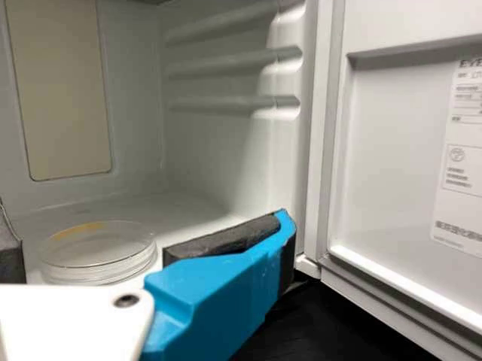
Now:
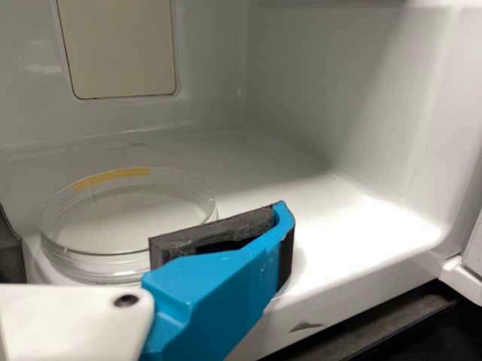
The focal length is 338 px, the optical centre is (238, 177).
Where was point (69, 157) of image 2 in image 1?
[31, 225]
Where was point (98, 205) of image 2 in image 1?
[69, 250]
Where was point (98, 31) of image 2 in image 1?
[52, 130]
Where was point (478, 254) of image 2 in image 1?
[309, 247]
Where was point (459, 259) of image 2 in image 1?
[304, 255]
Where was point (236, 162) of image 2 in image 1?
[164, 214]
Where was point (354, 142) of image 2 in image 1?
[238, 192]
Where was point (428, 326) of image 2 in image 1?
[292, 298]
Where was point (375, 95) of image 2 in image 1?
[244, 163]
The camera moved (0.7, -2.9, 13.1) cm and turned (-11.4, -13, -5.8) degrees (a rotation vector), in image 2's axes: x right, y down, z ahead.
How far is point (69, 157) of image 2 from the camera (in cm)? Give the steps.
In image 1: (31, 225)
Lens distortion: small
With the camera's turn undone = (31, 225) rotated by (11.4, 13, 5.8) degrees = (125, 140)
Shift in x = 125 - 69 = 56 px
Pixels from centre = 125 - 238 = -113 px
Depth = (focal length * move right - pixels from centre * move ahead) / shift = (338 * 0.7 - (-113) * 13.1) / 56 = (236.6 - (-1480.3)) / 56 = 1716.9 / 56 = 30.7 cm
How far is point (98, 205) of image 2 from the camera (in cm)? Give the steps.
In image 1: (69, 250)
Lens distortion: small
With the camera's turn undone = (69, 250) rotated by (11.4, 13, 5.8) degrees = (156, 166)
Shift in x = 156 - 98 = 58 px
Pixels from centre = 156 - 238 = -82 px
Depth = (focal length * move right - pixels from centre * move ahead) / shift = (338 * 0.7 - (-82) * 13.1) / 58 = (236.6 - (-1074.2)) / 58 = 1310.8 / 58 = 22.6 cm
